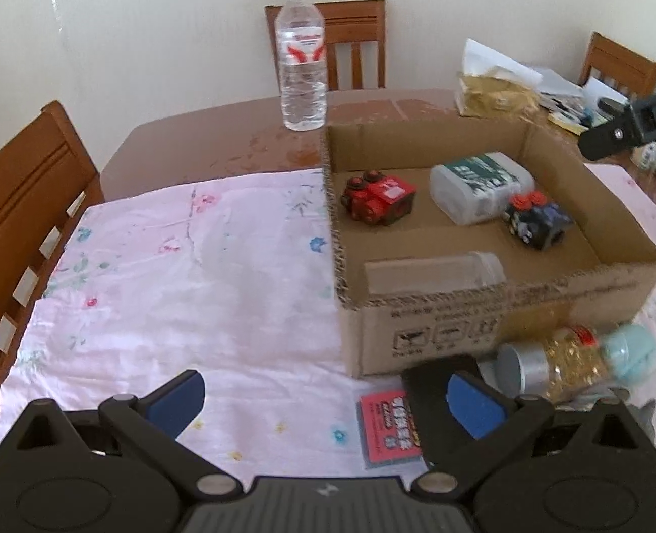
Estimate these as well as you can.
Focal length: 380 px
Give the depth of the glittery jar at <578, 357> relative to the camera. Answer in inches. 7.7 inches
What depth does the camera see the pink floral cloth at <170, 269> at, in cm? 32.5 centimeters
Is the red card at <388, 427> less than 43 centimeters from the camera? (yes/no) yes
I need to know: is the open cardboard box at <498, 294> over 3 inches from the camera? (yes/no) yes
